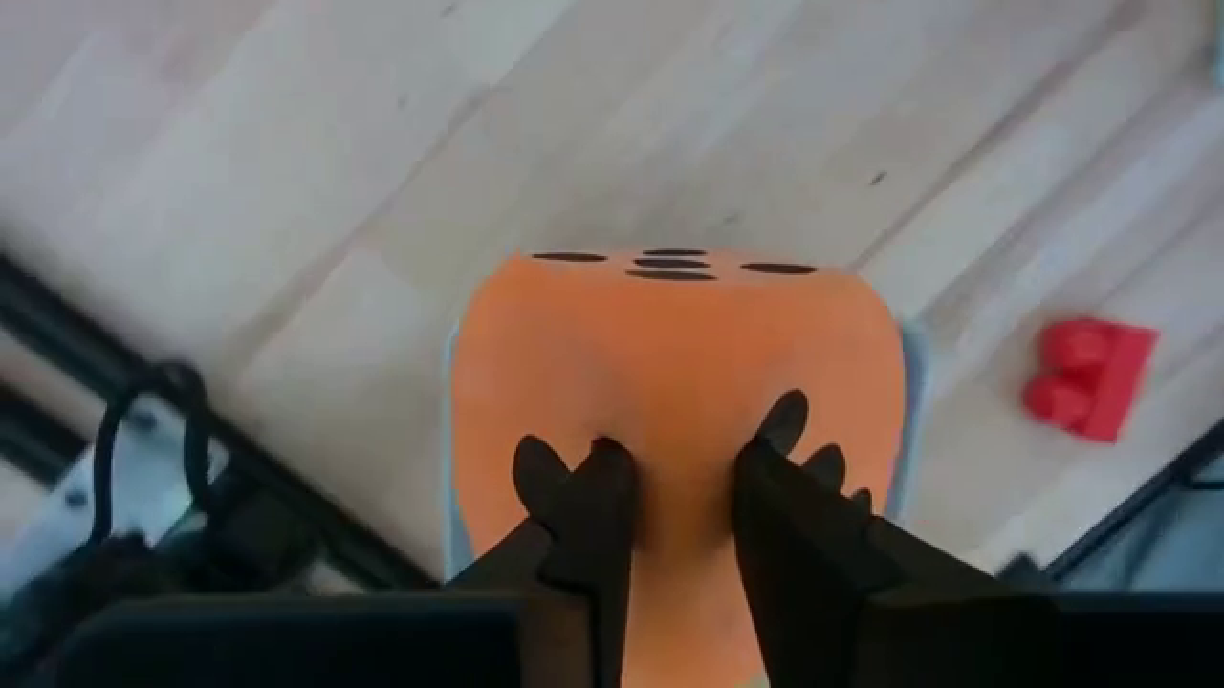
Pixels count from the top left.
Q1. Tell me how long the red block is, end to end.
A) 10.3 cm B) 6.5 cm
A1. B) 6.5 cm

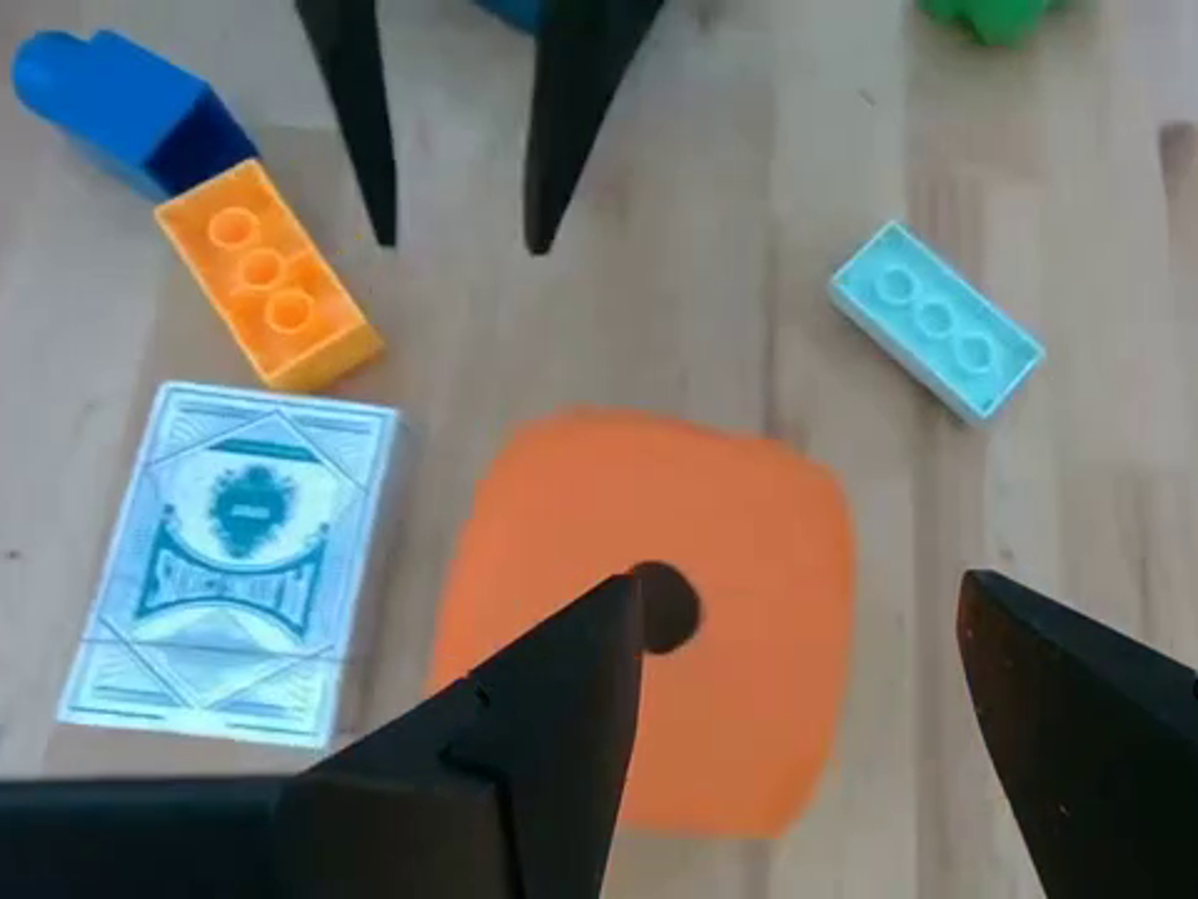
Q2. Tell me how long the pale teal studded plastic block is, end to end.
A) 4.4 cm B) 6.5 cm C) 9.7 cm
A2. B) 6.5 cm

